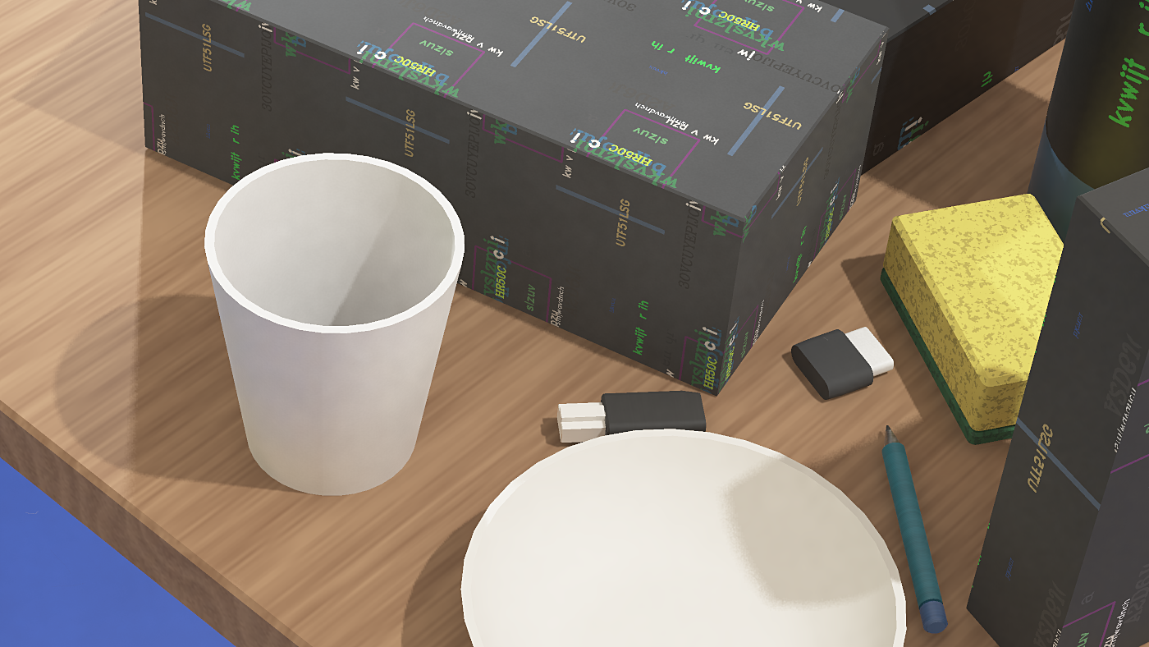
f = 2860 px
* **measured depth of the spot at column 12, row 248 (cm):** 101.1
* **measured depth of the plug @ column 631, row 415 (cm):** 96.0
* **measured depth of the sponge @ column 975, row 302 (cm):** 98.1
